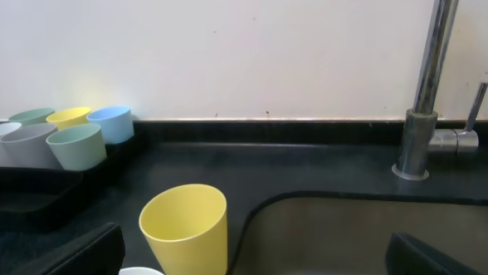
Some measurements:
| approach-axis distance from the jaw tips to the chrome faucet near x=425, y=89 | 26.9 cm |
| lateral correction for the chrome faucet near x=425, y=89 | Right |
